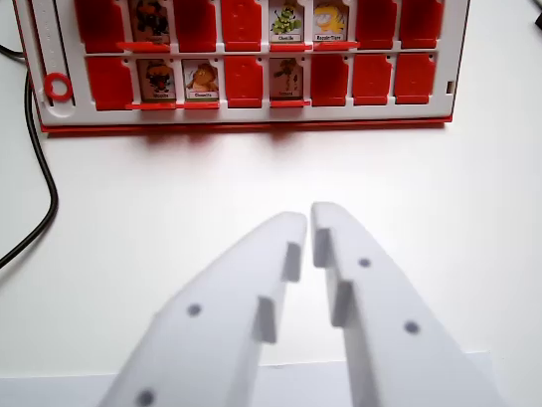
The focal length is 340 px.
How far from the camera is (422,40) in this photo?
9.51 inches

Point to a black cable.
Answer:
[46,175]

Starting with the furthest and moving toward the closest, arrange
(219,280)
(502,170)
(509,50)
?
(509,50), (502,170), (219,280)

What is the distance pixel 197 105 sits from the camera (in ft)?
0.81

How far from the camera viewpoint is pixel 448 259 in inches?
9.04

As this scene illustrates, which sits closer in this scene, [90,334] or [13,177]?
[90,334]

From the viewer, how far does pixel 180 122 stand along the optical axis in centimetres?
25.5

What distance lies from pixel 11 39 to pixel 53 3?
117 mm

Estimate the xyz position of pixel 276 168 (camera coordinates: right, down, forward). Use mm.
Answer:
(4, -26, 254)

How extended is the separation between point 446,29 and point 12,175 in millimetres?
325

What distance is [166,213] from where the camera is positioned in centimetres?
23.7

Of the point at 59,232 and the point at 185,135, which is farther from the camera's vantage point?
the point at 185,135

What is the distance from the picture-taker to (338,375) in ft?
0.66

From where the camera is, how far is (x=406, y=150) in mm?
263

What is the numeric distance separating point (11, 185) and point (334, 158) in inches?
9.08

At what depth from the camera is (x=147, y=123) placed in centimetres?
25.5

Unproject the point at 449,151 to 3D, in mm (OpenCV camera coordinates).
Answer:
(137, -40, 263)

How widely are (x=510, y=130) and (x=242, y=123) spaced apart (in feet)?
0.70
